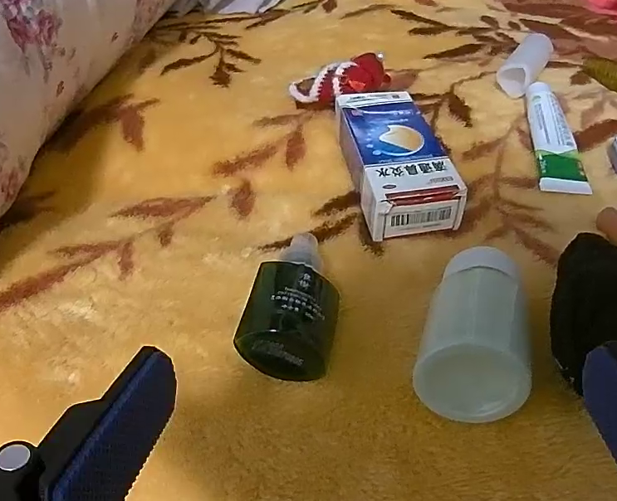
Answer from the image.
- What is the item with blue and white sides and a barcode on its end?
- A cardboard box
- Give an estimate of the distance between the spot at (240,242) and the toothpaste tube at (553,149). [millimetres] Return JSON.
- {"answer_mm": 215}
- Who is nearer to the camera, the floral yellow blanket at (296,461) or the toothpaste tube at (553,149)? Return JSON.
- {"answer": "floral yellow blanket"}
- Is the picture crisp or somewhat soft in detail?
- Somewhat soft
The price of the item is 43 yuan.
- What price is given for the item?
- 43 yuan
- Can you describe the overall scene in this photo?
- Several small household items, including bottles, a box and a tube, are scattered on a soft yellow blanket with a brown leafy pattern. A floral fabric item sits at the upper left, and dark gripper jaws reach in from the lower edges.
